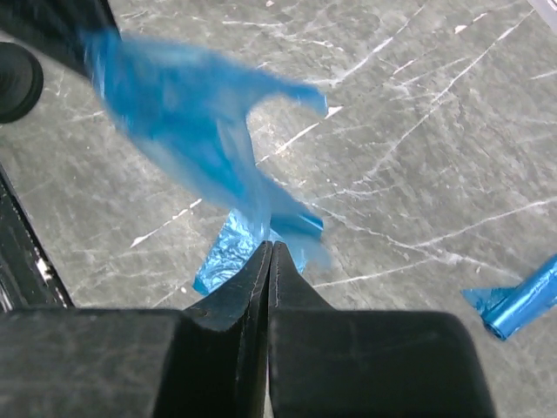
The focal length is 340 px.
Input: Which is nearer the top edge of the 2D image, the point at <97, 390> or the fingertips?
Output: The fingertips.
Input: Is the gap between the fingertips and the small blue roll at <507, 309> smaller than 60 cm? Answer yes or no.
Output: Yes.
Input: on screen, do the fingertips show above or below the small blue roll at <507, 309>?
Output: Above.
